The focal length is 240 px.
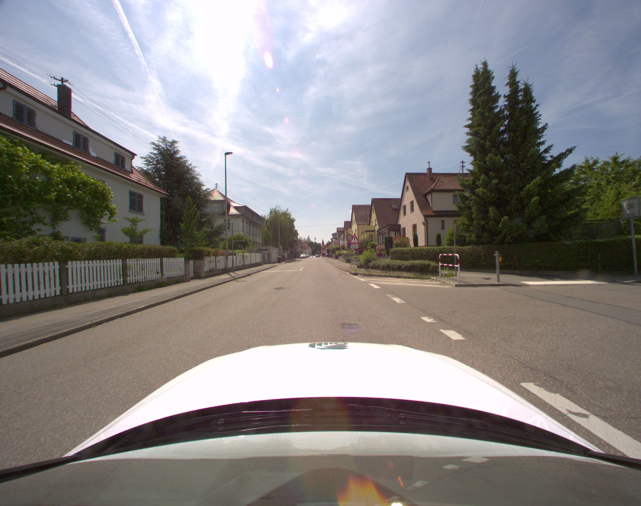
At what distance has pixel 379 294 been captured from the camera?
8.60 m

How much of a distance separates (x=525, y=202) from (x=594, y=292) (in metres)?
6.90

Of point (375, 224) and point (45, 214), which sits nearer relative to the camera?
point (45, 214)

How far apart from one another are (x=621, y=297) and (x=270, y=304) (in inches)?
396

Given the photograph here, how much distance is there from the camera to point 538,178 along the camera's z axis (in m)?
11.5

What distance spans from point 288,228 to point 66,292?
142 ft

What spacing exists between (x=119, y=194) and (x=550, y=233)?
2660cm

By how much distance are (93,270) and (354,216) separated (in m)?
55.9

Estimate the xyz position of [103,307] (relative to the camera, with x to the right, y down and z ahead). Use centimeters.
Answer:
(-657, 163, 713)

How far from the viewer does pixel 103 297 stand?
28.4 ft

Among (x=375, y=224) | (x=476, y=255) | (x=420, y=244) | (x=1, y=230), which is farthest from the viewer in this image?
(x=375, y=224)

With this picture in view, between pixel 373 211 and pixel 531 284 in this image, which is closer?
pixel 531 284

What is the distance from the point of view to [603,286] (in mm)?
8828

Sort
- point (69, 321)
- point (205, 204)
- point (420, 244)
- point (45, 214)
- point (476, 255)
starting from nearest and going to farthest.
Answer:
1. point (69, 321)
2. point (45, 214)
3. point (476, 255)
4. point (420, 244)
5. point (205, 204)

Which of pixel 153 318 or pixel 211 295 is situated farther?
pixel 211 295

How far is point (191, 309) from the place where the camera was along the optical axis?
22.9ft

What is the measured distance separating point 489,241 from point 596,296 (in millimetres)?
7773

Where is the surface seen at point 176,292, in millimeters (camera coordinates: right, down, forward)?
(-5988, 1651, 9682)

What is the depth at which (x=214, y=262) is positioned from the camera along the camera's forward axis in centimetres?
1777

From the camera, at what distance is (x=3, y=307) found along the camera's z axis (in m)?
6.03

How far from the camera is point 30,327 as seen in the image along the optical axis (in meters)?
5.17

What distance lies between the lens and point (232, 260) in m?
21.5

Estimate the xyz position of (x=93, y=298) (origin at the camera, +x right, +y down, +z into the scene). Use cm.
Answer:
(-808, 161, 836)
